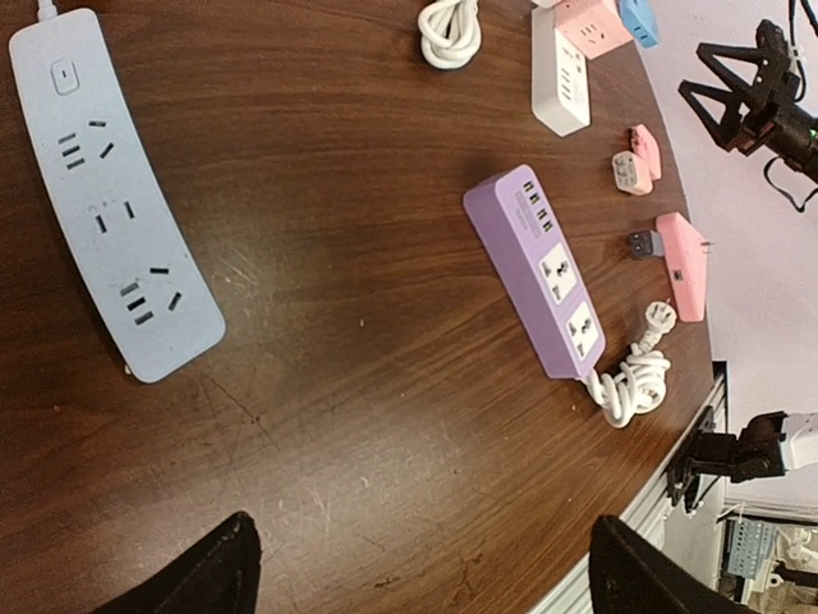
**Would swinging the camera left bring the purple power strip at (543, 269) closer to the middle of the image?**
no

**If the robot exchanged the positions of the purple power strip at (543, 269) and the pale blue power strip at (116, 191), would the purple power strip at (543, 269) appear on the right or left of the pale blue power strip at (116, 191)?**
left

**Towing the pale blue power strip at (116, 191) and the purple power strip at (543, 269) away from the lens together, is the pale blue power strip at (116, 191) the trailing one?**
yes

